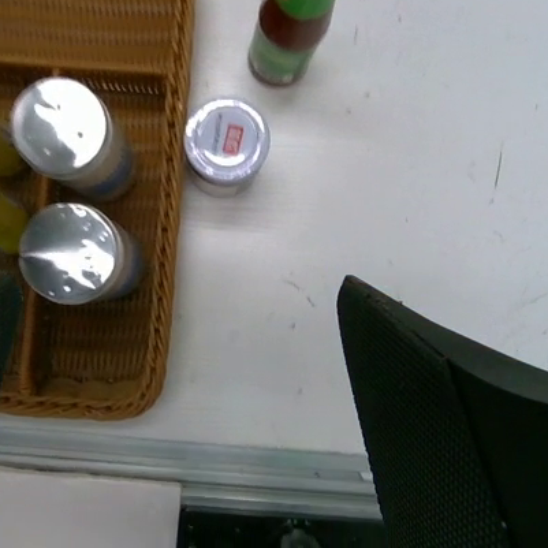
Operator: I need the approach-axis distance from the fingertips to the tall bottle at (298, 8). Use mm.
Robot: Estimated 246 mm.
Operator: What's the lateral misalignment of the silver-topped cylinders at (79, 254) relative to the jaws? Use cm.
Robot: 6 cm left, more or less.
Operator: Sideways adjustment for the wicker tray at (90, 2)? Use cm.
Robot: For the wicker tray at (90, 2): 9 cm left.
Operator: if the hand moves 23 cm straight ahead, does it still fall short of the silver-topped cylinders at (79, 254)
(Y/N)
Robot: N
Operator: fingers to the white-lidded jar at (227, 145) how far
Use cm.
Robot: 24 cm from the fingertips.
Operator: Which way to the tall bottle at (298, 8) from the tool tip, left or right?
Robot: For the tall bottle at (298, 8), it's right.
